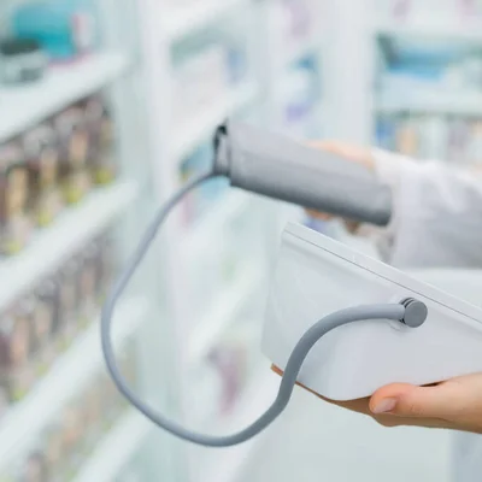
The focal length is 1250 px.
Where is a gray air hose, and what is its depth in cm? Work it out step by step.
Pixel: (293, 365)
Edges: (103, 339), (423, 322)
Size in pixels = √((423 - 103)² + (339 - 322)²) = 320 px
Physical size ≈ 18.6 cm
Distance = focal length × physical size / size in pixels = 1250 × 18.6 / 320 = 72.7 cm
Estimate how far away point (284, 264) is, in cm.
76.8
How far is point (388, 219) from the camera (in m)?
1.02
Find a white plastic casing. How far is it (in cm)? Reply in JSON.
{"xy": [371, 342], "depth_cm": 73.2}
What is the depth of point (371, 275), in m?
0.72
